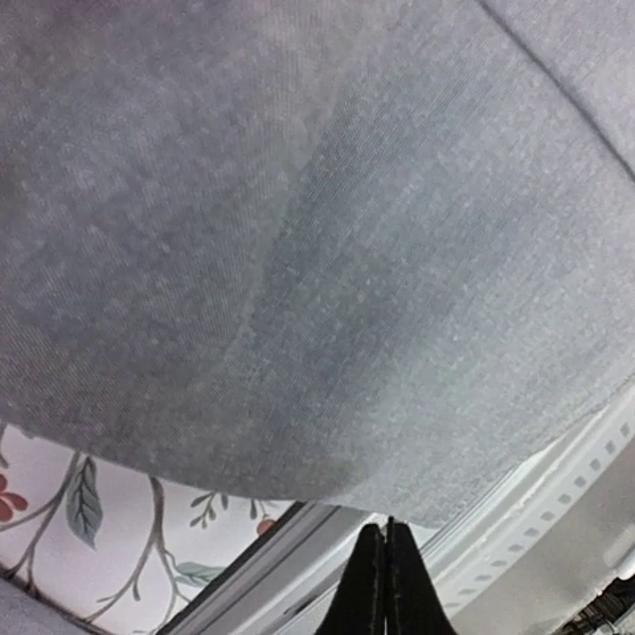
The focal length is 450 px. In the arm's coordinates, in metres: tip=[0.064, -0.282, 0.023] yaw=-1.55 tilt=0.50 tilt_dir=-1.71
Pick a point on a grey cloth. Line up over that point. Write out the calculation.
Grey cloth: pixel (322, 250)
Where the gripper would land: (351, 488)
Error right in the picture ≈ -0.002 m
Error up in the picture ≈ 0.063 m
Picture right, in the arm's axes = (cos(yaw), sin(yaw)) = (cos(-1.55), sin(-1.55)) = (0.021, -1.000)
Picture up, in the arm's axes = (-sin(yaw), cos(yaw)) = (1.000, 0.021)
Move = error right · picture right + error up · picture up = -0.002 · (0.021, -1.000) + 0.063 · (1.000, 0.021) = (0.063, 0.003) m
New position = tip + move = (0.064, -0.282) + (0.063, 0.003) = (0.127, -0.279) m
Length of the move = √(0.063² + 0.003²) = 0.063 m
Lined up before moving (within 0.02 m)? 0.063 ≥ 0.02, so no
